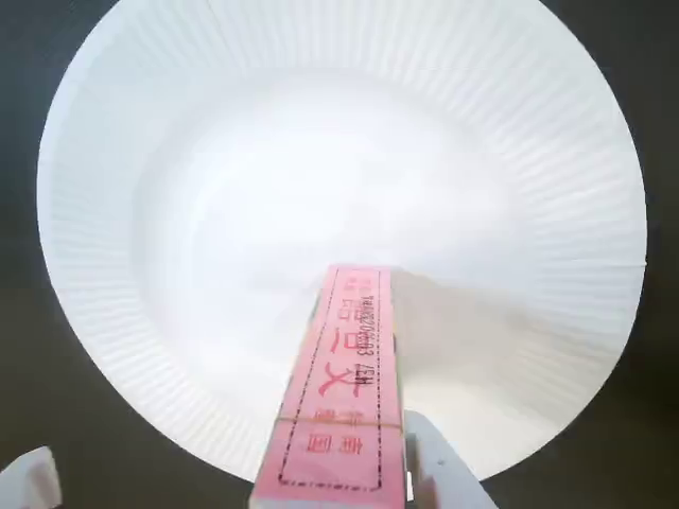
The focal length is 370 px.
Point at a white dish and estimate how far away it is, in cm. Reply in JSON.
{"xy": [212, 127], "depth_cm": 10.7}
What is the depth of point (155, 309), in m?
0.130
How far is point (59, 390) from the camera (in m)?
0.158
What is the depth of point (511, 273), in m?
0.113
